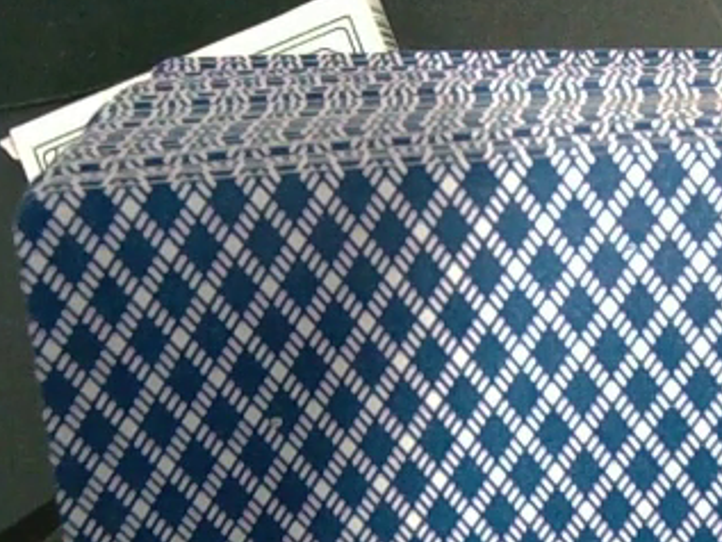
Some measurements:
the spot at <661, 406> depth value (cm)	6
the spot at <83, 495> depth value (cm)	7
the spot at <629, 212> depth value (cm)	6
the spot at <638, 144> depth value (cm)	6
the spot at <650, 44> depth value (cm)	19
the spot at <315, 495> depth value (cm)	7
